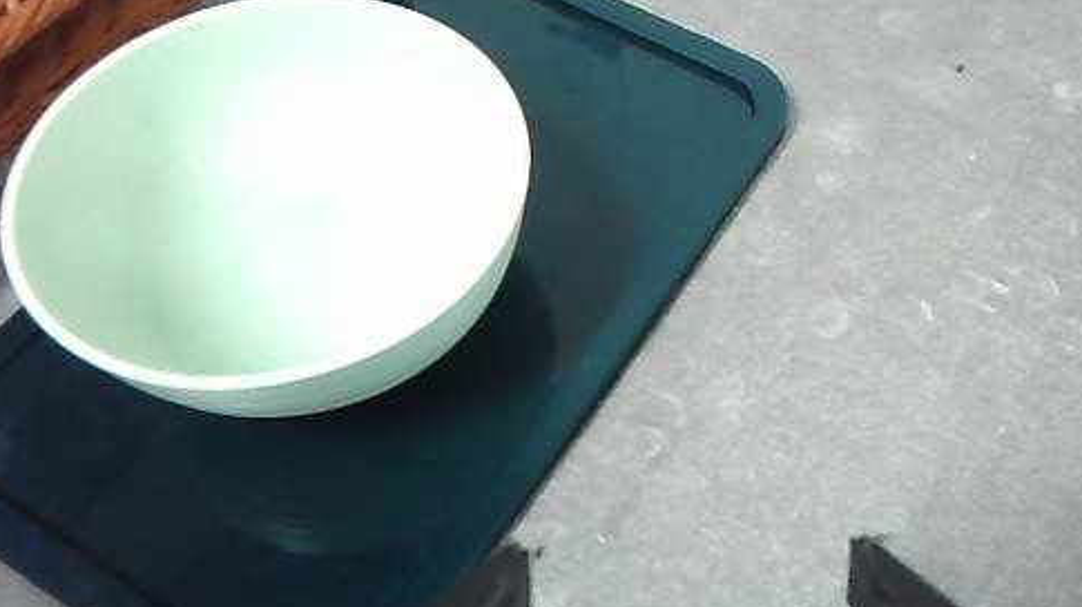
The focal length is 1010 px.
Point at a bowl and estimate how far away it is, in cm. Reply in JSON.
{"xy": [259, 213], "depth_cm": 32.1}
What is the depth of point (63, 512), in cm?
28.0
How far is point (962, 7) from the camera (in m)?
0.403
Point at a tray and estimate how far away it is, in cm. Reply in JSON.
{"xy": [246, 552], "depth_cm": 27.5}
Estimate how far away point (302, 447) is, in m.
0.292
